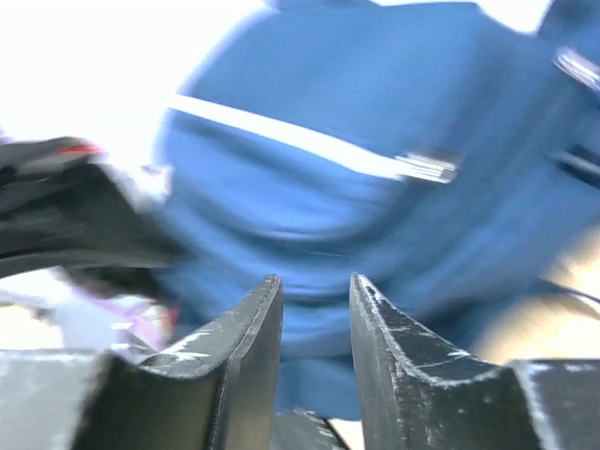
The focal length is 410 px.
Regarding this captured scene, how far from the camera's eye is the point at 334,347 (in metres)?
0.208

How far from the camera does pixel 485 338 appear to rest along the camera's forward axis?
0.256 m

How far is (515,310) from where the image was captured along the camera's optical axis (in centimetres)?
25.9

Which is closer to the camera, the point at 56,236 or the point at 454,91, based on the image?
the point at 454,91

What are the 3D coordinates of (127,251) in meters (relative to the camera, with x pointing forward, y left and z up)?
(0.261, 0.108, -0.017)

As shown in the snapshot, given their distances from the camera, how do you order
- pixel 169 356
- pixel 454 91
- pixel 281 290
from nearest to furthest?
pixel 169 356 → pixel 281 290 → pixel 454 91

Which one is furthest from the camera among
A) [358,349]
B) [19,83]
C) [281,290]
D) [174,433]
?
[19,83]

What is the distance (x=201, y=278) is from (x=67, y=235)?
0.081 meters

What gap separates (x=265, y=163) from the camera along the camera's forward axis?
225 mm

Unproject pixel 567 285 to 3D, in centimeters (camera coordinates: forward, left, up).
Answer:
(24.7, -16.8, -3.8)

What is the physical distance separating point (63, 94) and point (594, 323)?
0.702 m

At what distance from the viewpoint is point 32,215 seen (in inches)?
9.22

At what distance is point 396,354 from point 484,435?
0.036 meters

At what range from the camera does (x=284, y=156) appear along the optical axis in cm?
21.3

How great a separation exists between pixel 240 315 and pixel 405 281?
11.6 cm

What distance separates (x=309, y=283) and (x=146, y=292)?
1.062ft

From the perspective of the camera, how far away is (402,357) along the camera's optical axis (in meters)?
0.072

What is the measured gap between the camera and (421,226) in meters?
0.189

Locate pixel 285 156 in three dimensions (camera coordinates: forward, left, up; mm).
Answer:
(212, 7, 35)

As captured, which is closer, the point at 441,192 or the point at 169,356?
the point at 169,356

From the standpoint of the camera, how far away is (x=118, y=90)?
0.656 m

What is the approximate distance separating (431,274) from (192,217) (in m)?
0.147

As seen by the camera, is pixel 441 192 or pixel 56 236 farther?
pixel 56 236
